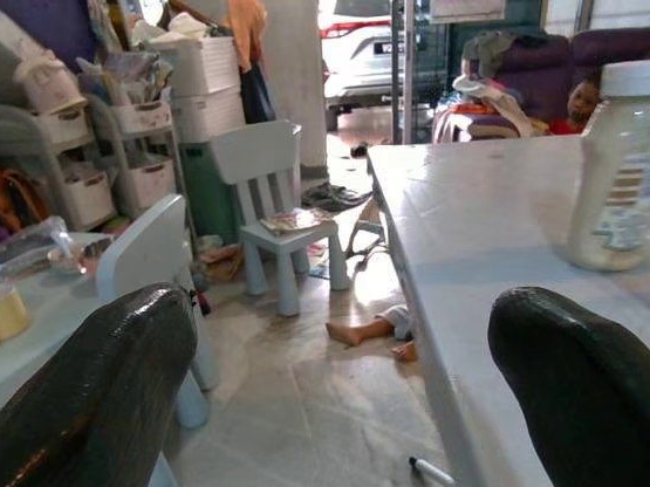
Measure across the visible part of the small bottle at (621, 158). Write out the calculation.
Physical size ≈ 13.9 cm
Edge pixels: (602, 269), (638, 61)
Apparent size = sqrt((638 - 602)^2 + (269 - 61)^2) = 211 px
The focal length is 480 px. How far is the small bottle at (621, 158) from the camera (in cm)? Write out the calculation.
Distance = focal length * physical size / apparent size = 480 * 13.9 / 211 = 31.6 cm
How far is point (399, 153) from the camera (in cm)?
77.0
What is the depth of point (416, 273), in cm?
37.7
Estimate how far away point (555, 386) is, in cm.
8.1
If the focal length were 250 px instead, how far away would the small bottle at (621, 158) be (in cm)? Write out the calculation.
Distance = focal length * physical size / apparent size = 250 * 13.9 / 211 = 16.5 cm
